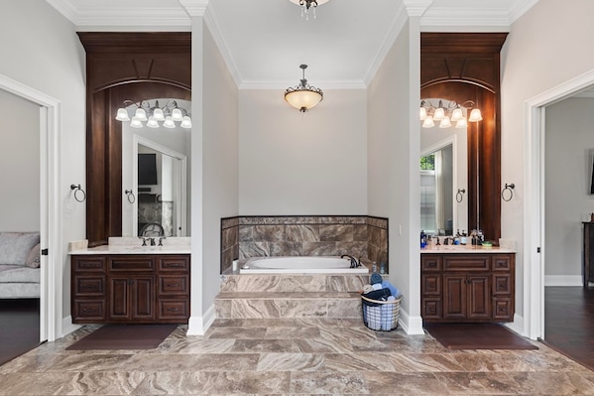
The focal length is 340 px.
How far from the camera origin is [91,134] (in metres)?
3.90

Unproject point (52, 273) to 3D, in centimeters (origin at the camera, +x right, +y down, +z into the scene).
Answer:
(-239, 74, 339)

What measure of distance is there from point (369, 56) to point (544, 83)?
209 centimetres

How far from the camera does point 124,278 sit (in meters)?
3.61

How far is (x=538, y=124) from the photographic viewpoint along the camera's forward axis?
3369mm

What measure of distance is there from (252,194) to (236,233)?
0.69 m

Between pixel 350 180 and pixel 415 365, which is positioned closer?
pixel 415 365

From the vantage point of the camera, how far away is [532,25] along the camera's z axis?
133 inches

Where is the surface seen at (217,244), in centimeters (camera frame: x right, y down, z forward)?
(-96, 56, 417)

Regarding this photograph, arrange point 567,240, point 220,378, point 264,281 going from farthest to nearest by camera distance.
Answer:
point 567,240, point 264,281, point 220,378

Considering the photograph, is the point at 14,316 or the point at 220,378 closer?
the point at 220,378

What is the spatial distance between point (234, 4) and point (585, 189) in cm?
595

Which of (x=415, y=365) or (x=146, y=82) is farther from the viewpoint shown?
(x=146, y=82)

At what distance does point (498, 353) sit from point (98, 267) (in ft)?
12.9

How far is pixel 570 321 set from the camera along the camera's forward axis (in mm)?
3805

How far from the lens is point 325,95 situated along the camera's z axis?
5.51 m

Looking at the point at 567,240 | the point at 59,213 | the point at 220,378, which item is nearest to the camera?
the point at 220,378

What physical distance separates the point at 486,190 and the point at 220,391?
3.54 metres

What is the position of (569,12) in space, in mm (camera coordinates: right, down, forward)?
(2303, -1564, 2897)

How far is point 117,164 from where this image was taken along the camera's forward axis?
13.8ft

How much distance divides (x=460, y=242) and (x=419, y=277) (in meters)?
0.97

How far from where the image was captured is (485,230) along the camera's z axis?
4.08m

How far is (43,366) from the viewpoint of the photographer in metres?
2.83
